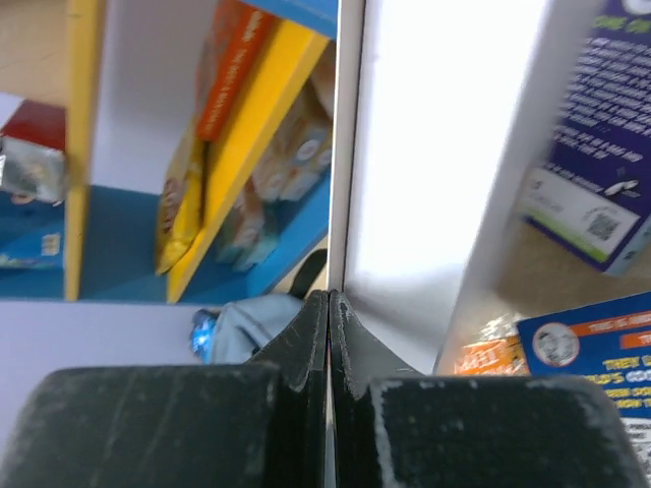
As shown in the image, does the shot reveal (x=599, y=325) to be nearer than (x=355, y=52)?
No

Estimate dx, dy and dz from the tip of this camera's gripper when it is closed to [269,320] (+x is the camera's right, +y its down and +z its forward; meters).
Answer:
(-0.081, 0.071, 0.359)

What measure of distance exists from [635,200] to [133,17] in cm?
60.5

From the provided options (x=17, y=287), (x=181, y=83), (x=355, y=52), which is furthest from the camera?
(x=181, y=83)

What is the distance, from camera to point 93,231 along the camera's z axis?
1.966 feet

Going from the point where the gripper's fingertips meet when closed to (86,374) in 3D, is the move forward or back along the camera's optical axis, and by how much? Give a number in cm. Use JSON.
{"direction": "back", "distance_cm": 11.6}

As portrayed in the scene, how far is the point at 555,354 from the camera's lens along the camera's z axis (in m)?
0.216

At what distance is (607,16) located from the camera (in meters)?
0.216

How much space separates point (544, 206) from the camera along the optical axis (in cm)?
23.9

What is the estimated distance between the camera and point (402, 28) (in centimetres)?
10.7

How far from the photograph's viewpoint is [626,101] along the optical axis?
0.674ft

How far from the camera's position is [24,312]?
0.757 metres

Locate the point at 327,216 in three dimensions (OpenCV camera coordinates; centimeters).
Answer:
(-0.8, -4.1, 48.3)

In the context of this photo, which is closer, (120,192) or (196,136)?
(196,136)

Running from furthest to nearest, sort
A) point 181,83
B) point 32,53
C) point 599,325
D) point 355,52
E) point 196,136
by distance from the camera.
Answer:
1. point 181,83
2. point 196,136
3. point 32,53
4. point 599,325
5. point 355,52

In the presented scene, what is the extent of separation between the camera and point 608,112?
8.34 inches

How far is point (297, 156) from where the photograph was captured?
1.491ft

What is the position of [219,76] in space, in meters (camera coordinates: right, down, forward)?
(-0.106, -0.161, 0.369)

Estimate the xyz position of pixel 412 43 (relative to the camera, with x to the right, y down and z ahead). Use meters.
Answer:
(0.021, -0.055, 0.106)

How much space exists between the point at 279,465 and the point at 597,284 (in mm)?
232

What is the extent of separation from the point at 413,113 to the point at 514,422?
0.095 metres

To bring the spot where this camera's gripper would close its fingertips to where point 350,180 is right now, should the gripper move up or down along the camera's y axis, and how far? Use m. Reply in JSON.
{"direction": "up", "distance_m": 0.041}

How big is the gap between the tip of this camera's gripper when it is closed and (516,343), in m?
0.153

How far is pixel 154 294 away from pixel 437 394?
644 millimetres

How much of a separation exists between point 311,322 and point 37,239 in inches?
19.95

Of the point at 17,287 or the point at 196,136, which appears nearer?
the point at 196,136

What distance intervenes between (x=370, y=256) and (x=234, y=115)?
0.309 meters
